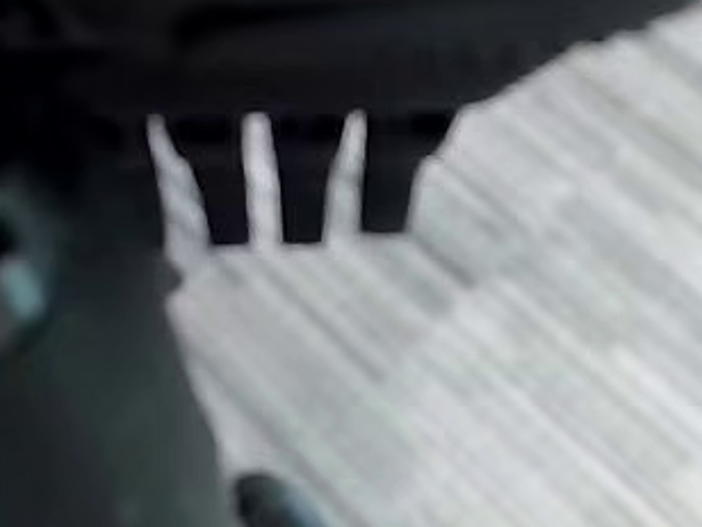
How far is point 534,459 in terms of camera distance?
0.571m

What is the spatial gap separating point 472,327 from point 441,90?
533 millimetres

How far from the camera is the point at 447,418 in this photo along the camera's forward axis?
1.888 feet

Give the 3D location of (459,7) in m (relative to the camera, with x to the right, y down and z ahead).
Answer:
(0.010, -0.024, 0.065)

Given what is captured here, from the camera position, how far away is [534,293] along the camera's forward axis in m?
0.603

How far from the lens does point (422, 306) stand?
1.964 ft

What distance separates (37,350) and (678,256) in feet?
2.039

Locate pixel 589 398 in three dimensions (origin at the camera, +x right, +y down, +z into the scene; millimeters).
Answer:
(192, 108, 583)

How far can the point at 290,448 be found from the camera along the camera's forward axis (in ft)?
1.859

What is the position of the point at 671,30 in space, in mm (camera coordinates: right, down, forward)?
(294, -216, 661)

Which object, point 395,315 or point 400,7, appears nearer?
point 400,7

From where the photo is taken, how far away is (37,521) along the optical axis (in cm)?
9.2

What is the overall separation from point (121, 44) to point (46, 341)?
3.3 cm

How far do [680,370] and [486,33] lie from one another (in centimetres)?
58.9

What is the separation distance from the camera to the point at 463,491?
0.561 meters

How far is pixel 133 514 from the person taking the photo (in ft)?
0.332

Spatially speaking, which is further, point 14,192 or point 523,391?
point 523,391

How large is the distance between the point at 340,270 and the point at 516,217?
0.161 meters

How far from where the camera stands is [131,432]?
0.093 metres

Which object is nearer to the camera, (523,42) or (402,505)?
(523,42)
